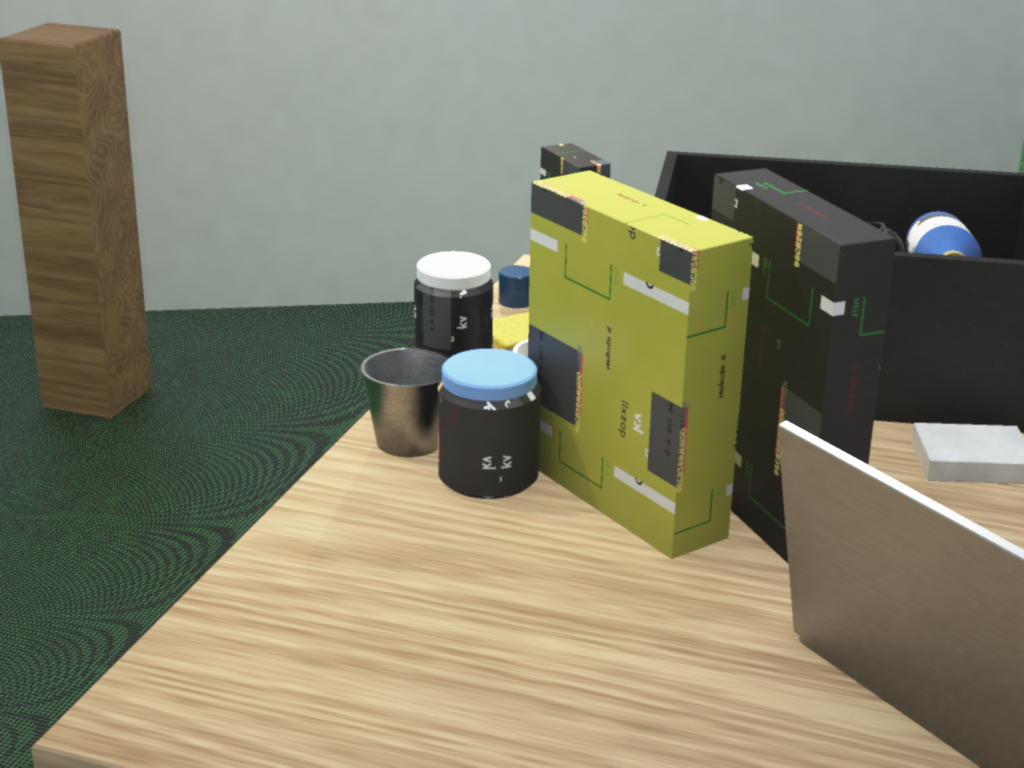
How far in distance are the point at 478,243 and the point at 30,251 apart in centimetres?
122.9

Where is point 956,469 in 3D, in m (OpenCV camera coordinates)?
(0.398, 0.077, 1.402)

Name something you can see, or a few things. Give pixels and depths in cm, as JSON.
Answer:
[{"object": "cylinder", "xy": [514, 286], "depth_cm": 175.9}, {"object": "box", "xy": [638, 355], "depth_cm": 125.0}]

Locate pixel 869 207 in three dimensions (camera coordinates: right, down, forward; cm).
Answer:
(39.5, -19.5, 172.9)

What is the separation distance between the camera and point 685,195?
69.22 inches

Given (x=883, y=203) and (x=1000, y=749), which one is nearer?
(x=1000, y=749)

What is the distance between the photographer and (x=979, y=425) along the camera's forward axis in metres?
1.466

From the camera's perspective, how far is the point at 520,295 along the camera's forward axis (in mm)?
1764

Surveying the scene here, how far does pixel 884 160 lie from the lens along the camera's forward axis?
4.240 metres

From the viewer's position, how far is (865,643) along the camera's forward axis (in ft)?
3.590

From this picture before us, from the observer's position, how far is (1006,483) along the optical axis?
4.615ft

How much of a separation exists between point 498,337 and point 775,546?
45.1 centimetres

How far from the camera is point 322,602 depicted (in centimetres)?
121.1

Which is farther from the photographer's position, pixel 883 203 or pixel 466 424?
pixel 883 203

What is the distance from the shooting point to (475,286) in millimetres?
1479

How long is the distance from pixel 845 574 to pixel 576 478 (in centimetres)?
33.7

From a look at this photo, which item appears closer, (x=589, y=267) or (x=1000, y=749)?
(x=1000, y=749)

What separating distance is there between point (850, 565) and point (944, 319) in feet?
1.545
